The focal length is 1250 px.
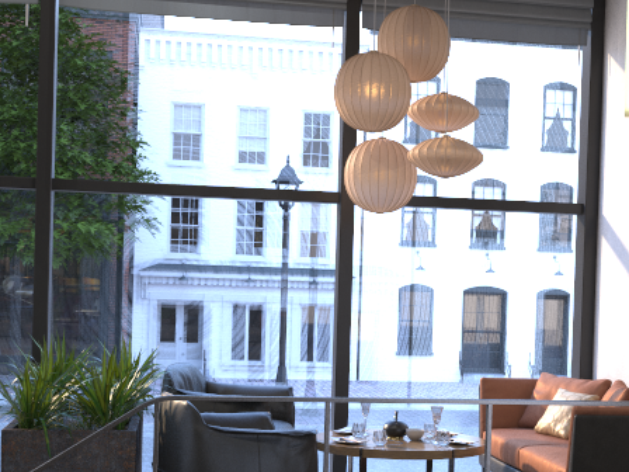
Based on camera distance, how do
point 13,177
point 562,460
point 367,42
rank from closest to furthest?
point 562,460
point 13,177
point 367,42

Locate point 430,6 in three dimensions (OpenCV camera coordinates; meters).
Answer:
(0.83, -1.63, 8.97)

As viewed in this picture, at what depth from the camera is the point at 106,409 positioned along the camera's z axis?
6.99m

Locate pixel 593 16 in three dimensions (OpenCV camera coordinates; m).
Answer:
(2.05, -1.62, 9.13)

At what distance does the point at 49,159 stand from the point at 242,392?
2.04 m

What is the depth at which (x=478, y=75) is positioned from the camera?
2660 cm

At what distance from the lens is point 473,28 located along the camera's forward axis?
9.06m

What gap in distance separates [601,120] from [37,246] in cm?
411

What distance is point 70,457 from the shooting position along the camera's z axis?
6820 mm

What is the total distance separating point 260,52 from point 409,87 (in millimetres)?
18938

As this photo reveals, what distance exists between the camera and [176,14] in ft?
29.0

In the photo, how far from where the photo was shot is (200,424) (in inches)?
260

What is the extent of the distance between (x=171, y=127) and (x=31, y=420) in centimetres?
1936

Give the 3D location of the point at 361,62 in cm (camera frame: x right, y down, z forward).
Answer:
(28, -101, 741)

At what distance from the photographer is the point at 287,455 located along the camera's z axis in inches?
263

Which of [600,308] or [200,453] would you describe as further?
[600,308]

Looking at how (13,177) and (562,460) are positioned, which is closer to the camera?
(562,460)

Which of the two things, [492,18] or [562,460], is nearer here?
[562,460]

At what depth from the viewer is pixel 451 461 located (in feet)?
23.7

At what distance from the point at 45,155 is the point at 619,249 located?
3.99 meters

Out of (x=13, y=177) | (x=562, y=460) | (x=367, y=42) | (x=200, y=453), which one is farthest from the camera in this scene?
(x=367, y=42)

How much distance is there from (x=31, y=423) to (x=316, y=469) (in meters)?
1.55

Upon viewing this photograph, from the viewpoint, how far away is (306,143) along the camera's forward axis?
86.1 ft
